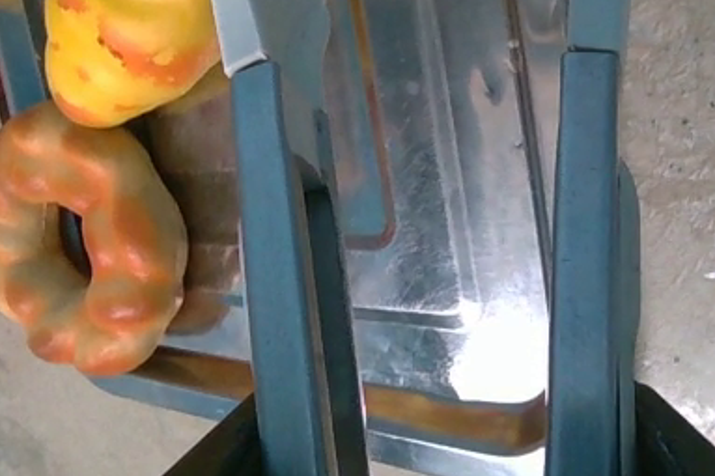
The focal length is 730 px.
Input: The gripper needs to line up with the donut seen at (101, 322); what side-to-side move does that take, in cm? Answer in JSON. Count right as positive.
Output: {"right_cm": -12.5}
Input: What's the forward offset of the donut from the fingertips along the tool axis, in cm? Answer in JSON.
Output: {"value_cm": 13.5}
